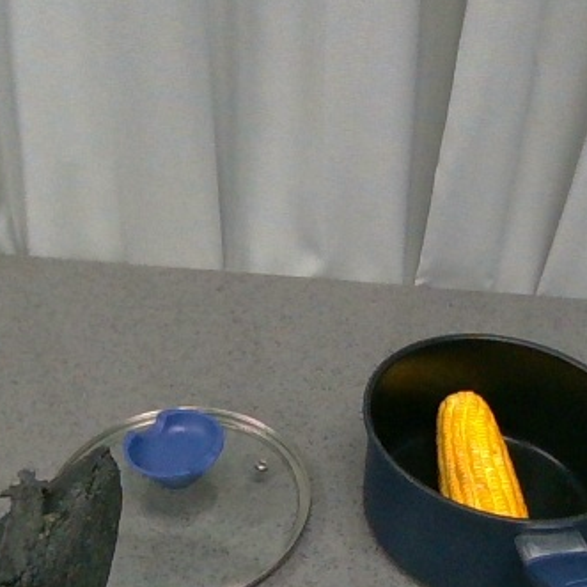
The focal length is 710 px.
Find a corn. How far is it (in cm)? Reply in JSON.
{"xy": [477, 474], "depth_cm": 40.5}
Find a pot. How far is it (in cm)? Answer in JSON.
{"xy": [577, 438], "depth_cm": 48.2}
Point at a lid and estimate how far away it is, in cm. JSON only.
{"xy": [217, 492], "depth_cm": 47.2}
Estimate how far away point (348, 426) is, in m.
0.540
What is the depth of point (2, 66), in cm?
63.5
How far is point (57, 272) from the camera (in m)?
0.709
